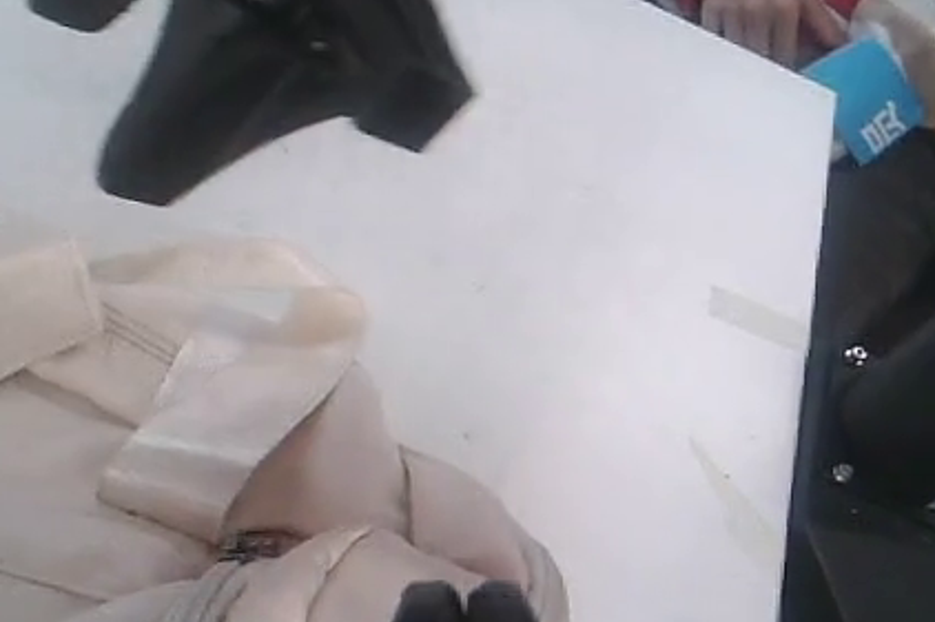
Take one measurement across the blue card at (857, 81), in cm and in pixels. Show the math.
Physical span ≈ 8.2 cm
Edge pixels: (840, 48), (890, 144)
Span in pixels = sqrt((890 - 840)^2 + (144 - 48)^2) = 108 px
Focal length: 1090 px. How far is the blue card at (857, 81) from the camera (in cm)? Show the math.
Distance = focal length * physical span / span in pixels = 1090 * 8.2 / 108 = 82.8 cm
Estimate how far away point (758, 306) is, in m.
0.540
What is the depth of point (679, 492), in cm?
47.0
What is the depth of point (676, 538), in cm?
45.7
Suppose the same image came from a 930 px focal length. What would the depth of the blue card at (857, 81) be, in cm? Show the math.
Distance = focal length * physical span / span in pixels = 930 * 8.2 / 108 = 70.6 cm
